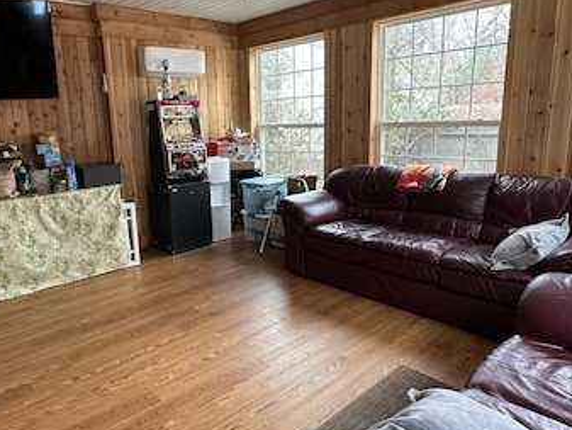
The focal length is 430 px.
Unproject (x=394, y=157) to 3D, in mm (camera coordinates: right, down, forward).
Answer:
(1004, -563, 4352)

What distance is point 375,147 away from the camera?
4.39 metres

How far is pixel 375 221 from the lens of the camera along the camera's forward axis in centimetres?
392

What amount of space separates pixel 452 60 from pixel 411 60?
36 cm

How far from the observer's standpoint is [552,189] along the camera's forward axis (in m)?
3.23

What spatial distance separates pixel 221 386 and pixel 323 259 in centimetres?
163

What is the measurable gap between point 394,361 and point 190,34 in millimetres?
4023

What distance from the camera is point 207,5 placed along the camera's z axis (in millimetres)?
4358

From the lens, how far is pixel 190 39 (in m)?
4.80

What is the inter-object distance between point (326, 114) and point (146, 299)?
2663 millimetres

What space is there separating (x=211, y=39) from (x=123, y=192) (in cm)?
211

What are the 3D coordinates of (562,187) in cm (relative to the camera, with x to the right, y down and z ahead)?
(182, -19, 320)

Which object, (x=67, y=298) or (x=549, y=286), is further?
(x=67, y=298)

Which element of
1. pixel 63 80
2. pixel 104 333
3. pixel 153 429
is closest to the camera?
pixel 153 429

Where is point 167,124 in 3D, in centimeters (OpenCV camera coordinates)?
(-130, -97, 445)

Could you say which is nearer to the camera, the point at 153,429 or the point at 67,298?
the point at 153,429

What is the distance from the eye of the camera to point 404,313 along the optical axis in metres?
3.19

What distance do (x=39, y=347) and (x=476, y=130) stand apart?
3.72 metres

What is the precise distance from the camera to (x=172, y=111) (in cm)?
447

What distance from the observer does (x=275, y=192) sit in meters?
4.73

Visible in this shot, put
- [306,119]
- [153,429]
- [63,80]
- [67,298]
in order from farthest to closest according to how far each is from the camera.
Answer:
[306,119], [63,80], [67,298], [153,429]

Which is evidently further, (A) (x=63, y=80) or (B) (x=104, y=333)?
(A) (x=63, y=80)

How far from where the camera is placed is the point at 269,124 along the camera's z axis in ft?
17.7
